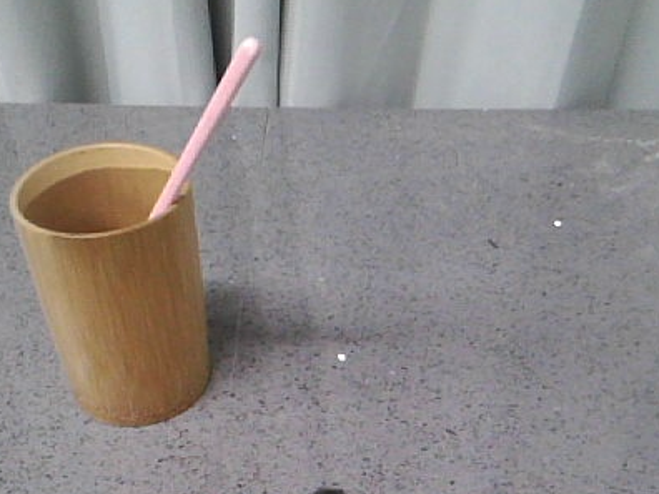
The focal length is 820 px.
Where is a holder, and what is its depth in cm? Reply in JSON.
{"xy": [115, 306], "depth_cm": 38.1}
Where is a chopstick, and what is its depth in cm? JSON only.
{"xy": [207, 127], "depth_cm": 33.3}
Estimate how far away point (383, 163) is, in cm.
63.9
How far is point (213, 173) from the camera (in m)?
0.63
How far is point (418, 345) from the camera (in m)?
0.49
